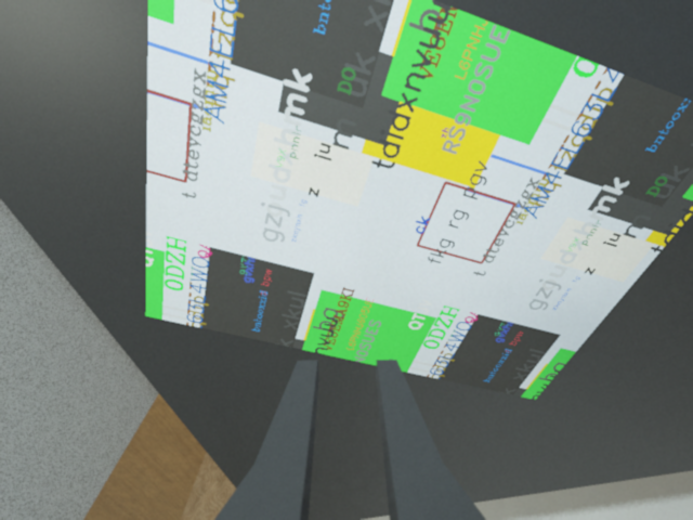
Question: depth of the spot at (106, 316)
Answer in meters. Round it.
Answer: 0.22 m.

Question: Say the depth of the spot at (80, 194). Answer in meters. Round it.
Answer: 0.18 m.

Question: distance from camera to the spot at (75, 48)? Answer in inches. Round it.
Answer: 6 in.

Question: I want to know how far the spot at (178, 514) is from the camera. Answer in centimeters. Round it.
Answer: 193 cm.

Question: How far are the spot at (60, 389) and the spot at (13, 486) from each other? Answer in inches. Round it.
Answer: 5 in.

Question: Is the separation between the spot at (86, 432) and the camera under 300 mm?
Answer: No.

